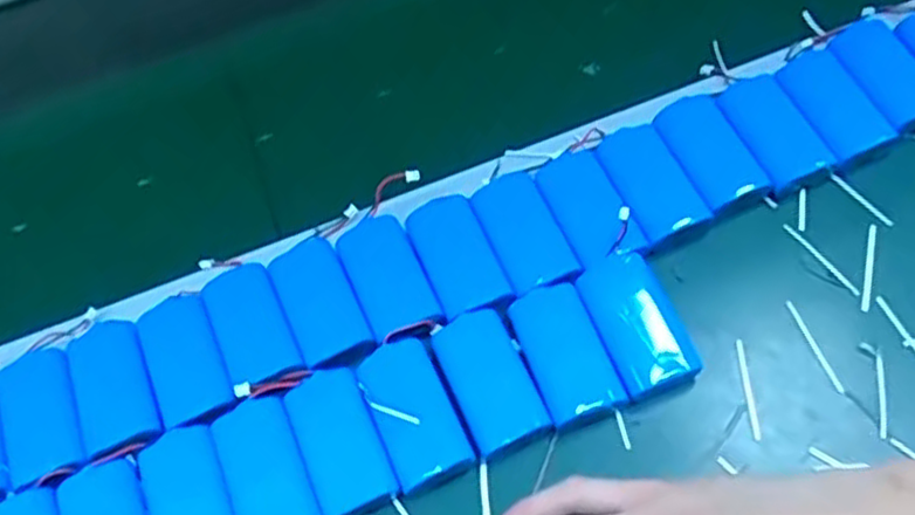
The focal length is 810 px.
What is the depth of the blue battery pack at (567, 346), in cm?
39.6
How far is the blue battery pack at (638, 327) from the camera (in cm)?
39.9
